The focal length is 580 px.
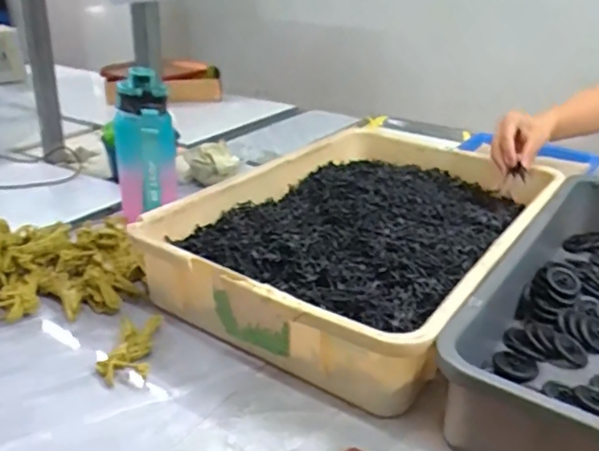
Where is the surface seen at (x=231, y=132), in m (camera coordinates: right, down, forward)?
(-0.147, -0.199, 1.251)

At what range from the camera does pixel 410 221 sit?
73.9 centimetres

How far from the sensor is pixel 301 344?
0.546 meters

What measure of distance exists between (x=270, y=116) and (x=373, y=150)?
473 mm

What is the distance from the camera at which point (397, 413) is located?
523mm

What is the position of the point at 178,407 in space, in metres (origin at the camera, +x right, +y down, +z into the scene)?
(-0.109, 0.165, 0.532)

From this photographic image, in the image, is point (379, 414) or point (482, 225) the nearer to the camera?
point (379, 414)

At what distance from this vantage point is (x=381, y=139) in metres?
0.974

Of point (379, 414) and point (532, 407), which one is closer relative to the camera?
point (532, 407)

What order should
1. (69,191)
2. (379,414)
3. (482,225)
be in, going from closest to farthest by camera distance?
(379,414)
(482,225)
(69,191)

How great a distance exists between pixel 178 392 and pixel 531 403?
1.031 ft

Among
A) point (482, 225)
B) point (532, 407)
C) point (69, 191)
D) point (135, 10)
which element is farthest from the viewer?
point (69, 191)

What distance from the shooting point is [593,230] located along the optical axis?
825 millimetres

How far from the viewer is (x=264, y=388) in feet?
1.817

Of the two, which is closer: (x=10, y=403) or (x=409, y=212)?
(x=10, y=403)

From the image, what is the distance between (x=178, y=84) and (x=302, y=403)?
104.5 centimetres

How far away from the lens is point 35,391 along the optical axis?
21.01 inches

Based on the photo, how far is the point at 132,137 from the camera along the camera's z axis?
31.34 inches

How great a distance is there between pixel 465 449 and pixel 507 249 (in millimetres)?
232

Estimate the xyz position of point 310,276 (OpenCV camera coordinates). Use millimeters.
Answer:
(13, 58, 663)

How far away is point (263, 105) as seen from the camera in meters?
1.406

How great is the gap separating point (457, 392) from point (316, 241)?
0.289 meters

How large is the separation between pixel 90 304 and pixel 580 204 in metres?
0.657
